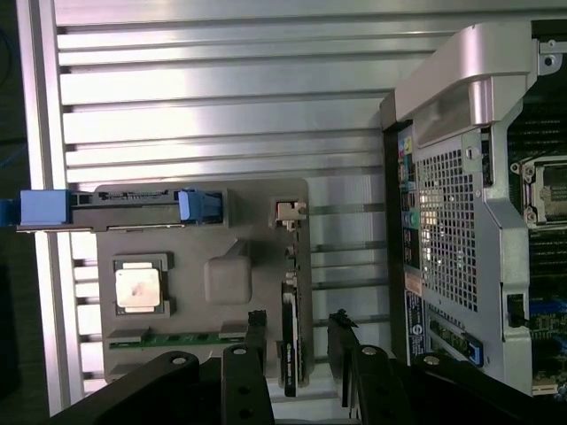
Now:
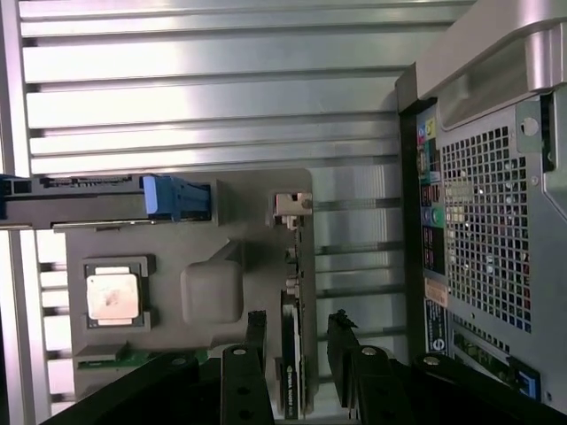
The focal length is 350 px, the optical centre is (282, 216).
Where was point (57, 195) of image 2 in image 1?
[111, 205]
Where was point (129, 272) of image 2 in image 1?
[152, 267]
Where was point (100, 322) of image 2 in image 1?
[127, 310]
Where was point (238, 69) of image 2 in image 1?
[244, 92]
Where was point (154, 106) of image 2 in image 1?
[172, 124]
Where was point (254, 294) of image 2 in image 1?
[259, 285]
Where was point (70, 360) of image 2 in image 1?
[100, 343]
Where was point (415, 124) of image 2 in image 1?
[396, 140]
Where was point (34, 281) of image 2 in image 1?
[68, 275]
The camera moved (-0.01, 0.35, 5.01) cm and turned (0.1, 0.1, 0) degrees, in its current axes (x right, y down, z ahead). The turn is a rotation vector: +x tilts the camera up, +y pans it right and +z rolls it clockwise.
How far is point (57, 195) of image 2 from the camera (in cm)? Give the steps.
In image 1: (111, 205)
Lens distortion: small
With the camera's turn undone = (111, 205) rotated by (-0.1, -0.1, 0) degrees = (110, 206)
Disparity in x = 110 - 57 = 53 px
Pixels from centre = 110 - 282 = -172 px
Depth = (focal length × move right - pixels from centre × move ahead) / disparity = (350 × (-0.01) - (-172) × 5.01) / 53 = (-3.5 - (-861.72)) / 53 = 858.22 / 53 = 16.2 cm
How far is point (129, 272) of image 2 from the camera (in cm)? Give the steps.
In image 1: (152, 267)
Lens distortion: small
With the camera's turn undone = (152, 267) rotated by (-0.1, -0.1, 0) degrees = (151, 268)
Disparity in x = 151 - 129 = 22 px
Pixels from centre = 151 - 282 = -131 px
Depth = (focal length × move right - pixels from centre × move ahead) / disparity = (350 × (-0.01) - (-131) × 5.01) / 22 = (-3.5 - (-656.31)) / 22 = 652.81 / 22 = 29.7 cm
